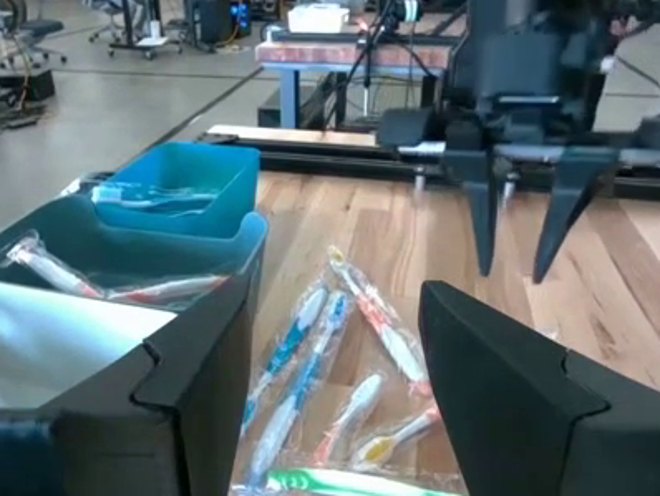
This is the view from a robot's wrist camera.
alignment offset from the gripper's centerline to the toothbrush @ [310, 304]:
Right 0.6 centimetres, down 16.7 centimetres
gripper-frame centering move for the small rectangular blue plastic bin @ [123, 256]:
Left 16.2 centimetres, down 14.3 centimetres
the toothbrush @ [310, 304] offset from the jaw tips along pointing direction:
30.4 centimetres
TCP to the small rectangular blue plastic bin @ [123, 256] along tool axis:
34.8 centimetres
